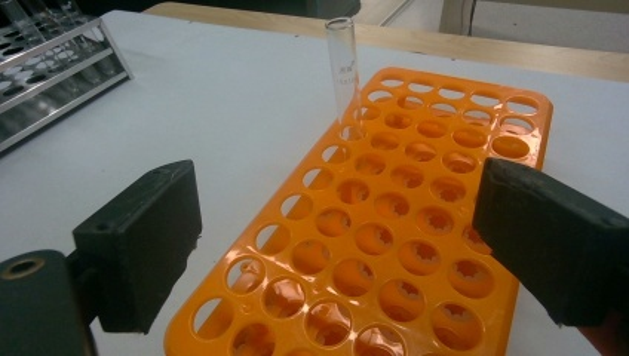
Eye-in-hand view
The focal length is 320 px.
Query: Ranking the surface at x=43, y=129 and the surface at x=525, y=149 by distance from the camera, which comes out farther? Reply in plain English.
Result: In this photo, of the surface at x=43, y=129 and the surface at x=525, y=149, the more distant one is the surface at x=43, y=129.
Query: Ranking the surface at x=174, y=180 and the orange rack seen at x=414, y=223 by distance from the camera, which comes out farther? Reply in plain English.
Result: In this photo, of the surface at x=174, y=180 and the orange rack seen at x=414, y=223, the more distant one is the orange rack seen at x=414, y=223.
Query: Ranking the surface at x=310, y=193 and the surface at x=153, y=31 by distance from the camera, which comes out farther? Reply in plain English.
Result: In this photo, of the surface at x=310, y=193 and the surface at x=153, y=31, the more distant one is the surface at x=153, y=31.
